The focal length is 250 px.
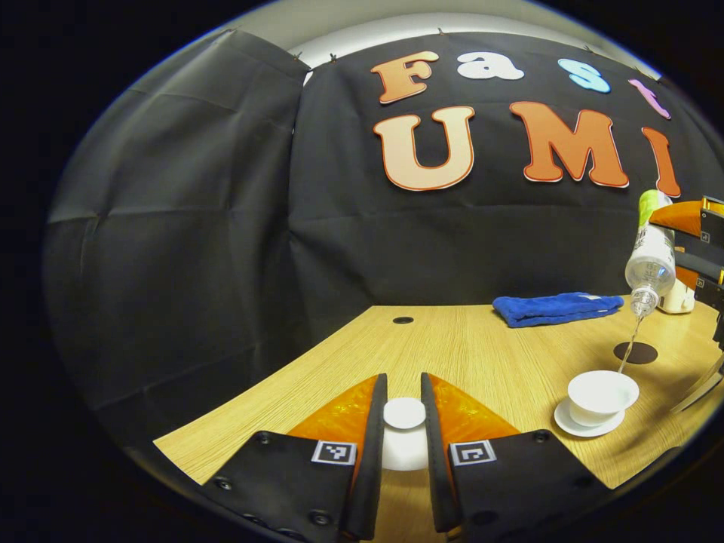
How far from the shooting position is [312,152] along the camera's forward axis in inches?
29.66

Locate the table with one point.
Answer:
[476, 354]

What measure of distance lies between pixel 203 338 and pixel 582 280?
1038mm

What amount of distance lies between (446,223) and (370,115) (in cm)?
53.5

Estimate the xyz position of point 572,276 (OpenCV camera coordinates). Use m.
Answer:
(0.615, 0.014, 0.512)

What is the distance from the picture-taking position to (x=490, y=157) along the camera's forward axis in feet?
1.83

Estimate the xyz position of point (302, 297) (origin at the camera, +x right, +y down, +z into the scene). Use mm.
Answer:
(-206, 99, 802)

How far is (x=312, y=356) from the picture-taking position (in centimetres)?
43.8

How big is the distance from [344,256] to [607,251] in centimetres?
85.8

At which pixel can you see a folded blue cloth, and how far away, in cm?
[559,308], 44.8 cm

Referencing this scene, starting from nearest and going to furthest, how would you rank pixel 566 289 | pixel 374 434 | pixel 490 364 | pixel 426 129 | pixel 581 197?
pixel 374 434 < pixel 490 364 < pixel 581 197 < pixel 566 289 < pixel 426 129

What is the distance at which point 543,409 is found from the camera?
0.19 meters

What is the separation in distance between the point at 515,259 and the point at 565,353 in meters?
0.37

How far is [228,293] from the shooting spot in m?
0.53

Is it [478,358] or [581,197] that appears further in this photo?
[581,197]

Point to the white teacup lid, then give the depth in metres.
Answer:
(404, 413), 0.096 metres

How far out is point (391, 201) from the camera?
732 millimetres

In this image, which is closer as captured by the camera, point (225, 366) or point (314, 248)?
point (225, 366)

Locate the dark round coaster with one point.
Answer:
[636,352]

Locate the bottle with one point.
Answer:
[649, 260]

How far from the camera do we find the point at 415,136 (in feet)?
2.15

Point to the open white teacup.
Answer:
(602, 394)

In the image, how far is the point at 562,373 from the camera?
243mm
